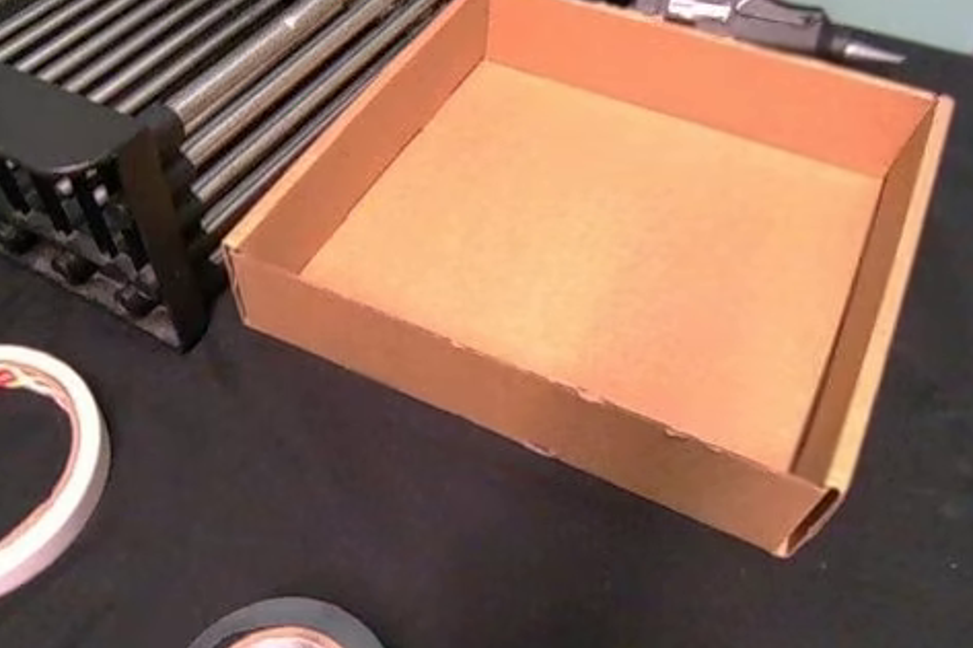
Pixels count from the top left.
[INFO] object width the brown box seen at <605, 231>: 20 cm.
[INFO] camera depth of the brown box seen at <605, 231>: 32 cm.
